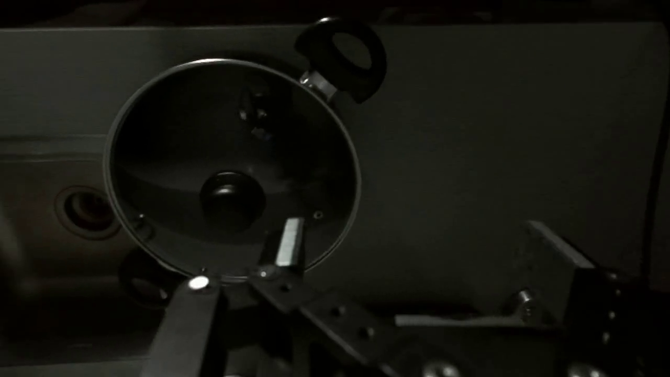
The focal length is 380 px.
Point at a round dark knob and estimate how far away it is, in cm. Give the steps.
Pixel: (231, 191)
Opposite edges: (208, 178), (252, 222)
Apparent size = √((252 − 208)² + (222 − 178)²) = 62 px
Actual size ≈ 5.5 cm
Depth = focal length × actual size / apparent size = 380 × 5.5 / 62 = 33.7 cm
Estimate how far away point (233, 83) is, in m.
0.427
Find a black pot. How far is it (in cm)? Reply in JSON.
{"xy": [231, 158], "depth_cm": 47.3}
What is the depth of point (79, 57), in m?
0.416
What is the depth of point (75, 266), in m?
0.794
